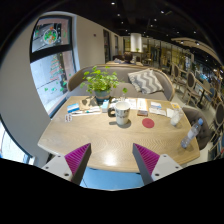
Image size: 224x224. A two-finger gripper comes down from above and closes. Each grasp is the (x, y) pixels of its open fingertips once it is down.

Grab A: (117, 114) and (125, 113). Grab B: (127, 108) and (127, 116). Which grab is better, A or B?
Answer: B

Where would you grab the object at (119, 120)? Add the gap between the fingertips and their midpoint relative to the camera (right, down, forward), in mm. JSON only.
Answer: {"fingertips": [[114, 111], [129, 113]], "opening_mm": 90, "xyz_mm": [54, 7, 495]}

